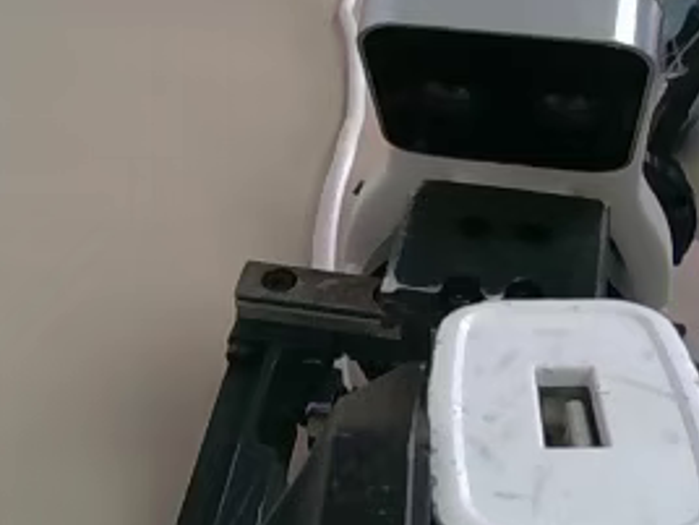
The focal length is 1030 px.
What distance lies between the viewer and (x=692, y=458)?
0.072 m

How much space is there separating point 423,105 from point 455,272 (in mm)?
27

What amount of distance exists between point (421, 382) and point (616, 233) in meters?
0.110

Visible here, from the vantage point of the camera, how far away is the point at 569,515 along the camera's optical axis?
0.068 m

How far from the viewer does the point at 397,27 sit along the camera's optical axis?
0.474 ft

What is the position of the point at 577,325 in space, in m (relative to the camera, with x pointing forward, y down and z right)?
(0.090, 0.006, 0.020)

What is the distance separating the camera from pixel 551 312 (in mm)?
93

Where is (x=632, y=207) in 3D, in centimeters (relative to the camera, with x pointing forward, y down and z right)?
(18.4, -1.0, 5.1)

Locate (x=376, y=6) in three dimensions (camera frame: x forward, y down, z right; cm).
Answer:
(14.5, -3.5, 0.4)

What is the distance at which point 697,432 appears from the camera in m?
0.074

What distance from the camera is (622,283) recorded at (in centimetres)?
19.4

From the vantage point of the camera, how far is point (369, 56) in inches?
6.09

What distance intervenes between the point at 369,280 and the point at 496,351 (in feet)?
0.320

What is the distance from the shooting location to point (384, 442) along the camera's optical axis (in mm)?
76

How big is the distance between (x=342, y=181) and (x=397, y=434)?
0.938ft

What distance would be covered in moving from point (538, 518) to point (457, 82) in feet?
0.319

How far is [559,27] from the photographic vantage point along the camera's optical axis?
0.138 m

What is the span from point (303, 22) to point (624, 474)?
0.494 meters
